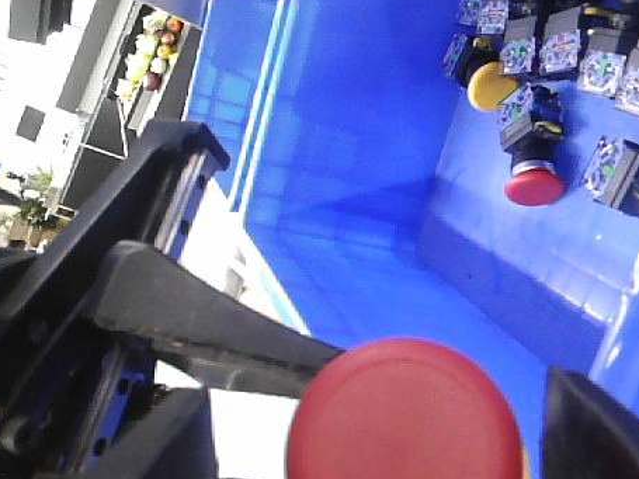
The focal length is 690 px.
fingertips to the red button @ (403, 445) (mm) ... 12
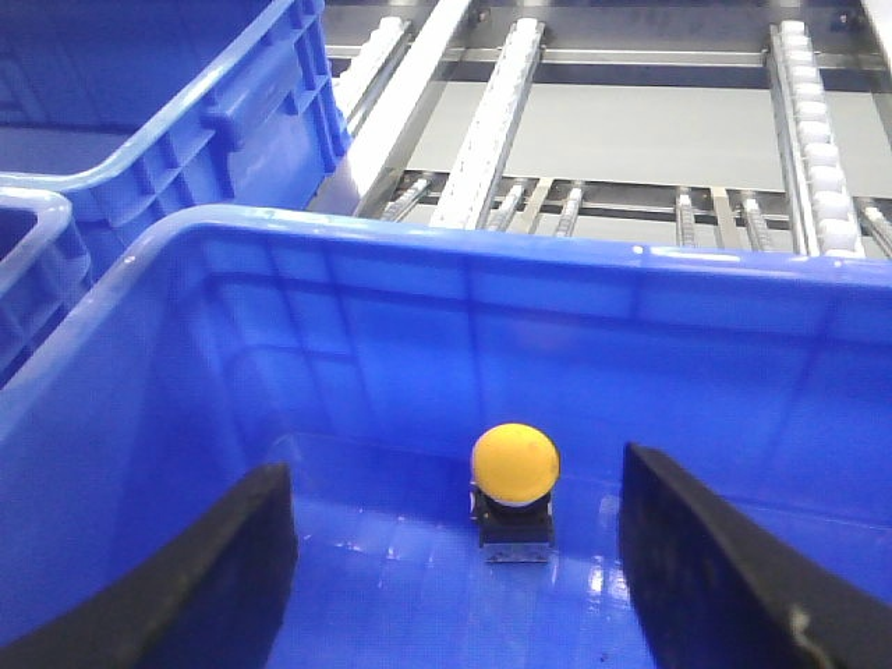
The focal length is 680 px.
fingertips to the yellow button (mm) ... 179
